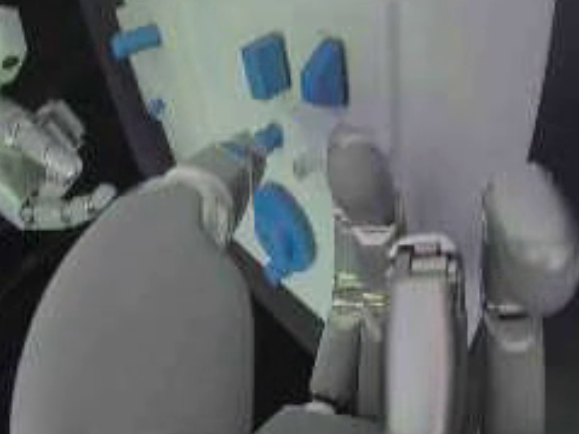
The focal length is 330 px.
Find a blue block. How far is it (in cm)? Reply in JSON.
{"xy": [267, 64], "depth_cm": 14.3}
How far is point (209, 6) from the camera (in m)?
0.184
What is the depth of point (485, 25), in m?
0.085
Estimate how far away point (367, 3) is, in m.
0.106
